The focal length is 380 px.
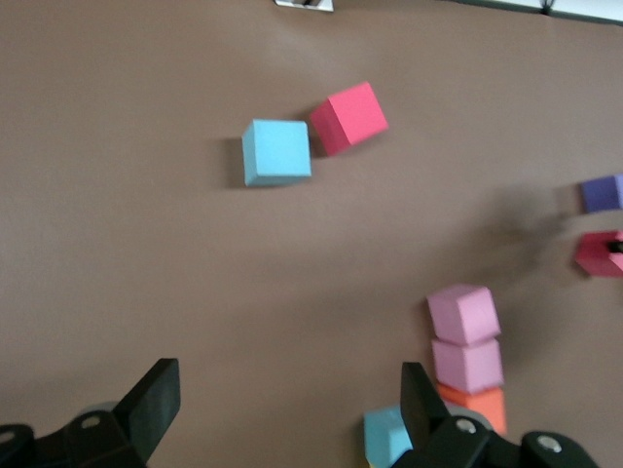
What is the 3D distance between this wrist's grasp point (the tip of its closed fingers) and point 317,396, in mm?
337

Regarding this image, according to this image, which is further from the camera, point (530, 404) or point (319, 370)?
point (530, 404)

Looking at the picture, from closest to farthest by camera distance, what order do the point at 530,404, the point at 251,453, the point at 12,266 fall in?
the point at 12,266, the point at 251,453, the point at 530,404

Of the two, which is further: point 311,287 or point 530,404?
point 530,404

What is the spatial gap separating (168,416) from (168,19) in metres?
0.44

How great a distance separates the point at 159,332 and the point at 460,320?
0.37 metres

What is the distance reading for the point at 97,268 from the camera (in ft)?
1.26

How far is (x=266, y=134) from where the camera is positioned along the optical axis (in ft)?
1.32

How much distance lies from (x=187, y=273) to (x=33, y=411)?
190 millimetres

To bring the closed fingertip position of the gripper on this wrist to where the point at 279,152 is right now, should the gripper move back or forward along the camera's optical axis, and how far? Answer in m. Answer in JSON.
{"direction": "forward", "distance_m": 0.242}

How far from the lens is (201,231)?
42.7 cm

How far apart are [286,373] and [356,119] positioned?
1.038ft

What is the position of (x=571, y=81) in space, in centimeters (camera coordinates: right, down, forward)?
(47.9, -29.2, 69.6)

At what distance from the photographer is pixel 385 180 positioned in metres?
0.53

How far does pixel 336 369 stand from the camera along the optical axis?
1.589 feet

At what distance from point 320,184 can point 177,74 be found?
210mm

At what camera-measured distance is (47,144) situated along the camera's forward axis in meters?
0.37

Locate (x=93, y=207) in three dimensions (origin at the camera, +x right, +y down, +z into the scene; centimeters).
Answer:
(-22.8, -3.2, 38.7)

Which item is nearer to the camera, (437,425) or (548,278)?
(437,425)

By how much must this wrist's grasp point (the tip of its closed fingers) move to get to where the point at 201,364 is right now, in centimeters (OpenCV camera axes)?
(-11.6, 7.9, 25.7)

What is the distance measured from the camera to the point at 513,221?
0.62 m

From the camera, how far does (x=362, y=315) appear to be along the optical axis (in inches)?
19.80

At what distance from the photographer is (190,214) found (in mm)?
424

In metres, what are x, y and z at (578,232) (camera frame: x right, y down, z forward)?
(0.483, -0.010, 0.684)

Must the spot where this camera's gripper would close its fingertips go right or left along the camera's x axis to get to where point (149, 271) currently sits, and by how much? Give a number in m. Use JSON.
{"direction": "left", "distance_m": 0.167}

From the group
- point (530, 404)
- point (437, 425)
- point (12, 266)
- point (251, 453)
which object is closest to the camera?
point (437, 425)

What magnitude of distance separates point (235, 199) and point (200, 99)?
0.12 metres
